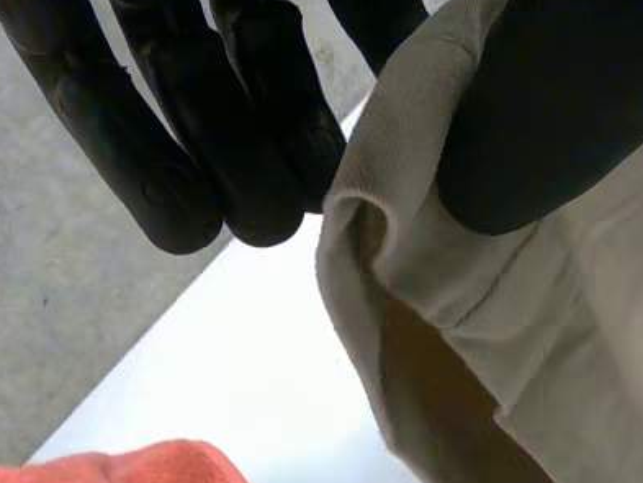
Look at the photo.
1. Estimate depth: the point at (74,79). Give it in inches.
4.5
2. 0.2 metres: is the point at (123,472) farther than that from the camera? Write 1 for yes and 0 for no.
1
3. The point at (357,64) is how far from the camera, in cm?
82.9
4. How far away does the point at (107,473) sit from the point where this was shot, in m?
0.287
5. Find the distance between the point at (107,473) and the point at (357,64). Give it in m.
0.651
